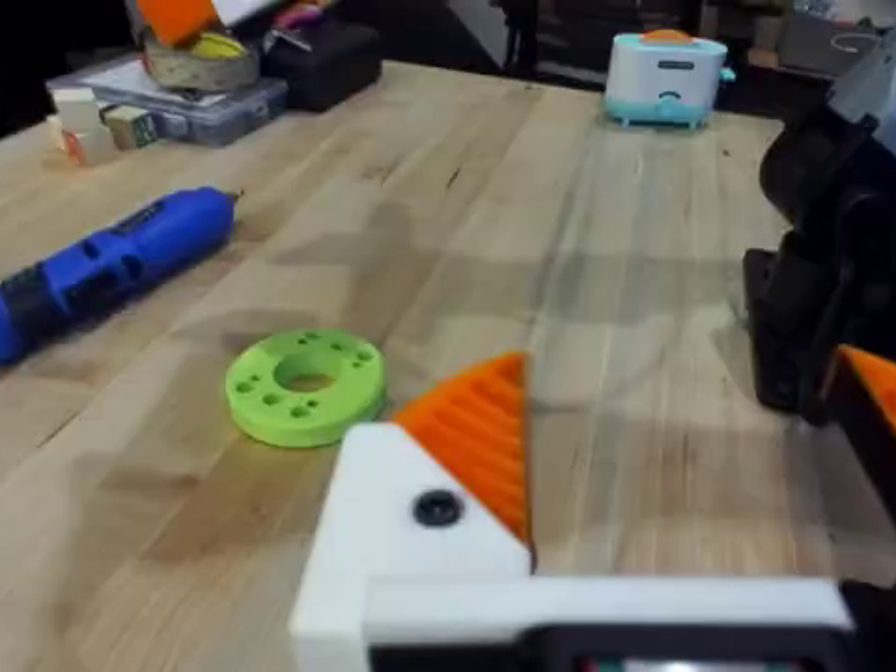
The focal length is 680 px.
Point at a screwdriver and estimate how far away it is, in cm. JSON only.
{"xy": [88, 275], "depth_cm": 42.3}
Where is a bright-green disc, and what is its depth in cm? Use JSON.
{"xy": [303, 385], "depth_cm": 40.5}
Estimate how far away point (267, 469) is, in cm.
35.5
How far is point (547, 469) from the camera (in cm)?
37.3
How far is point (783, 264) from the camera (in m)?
0.459
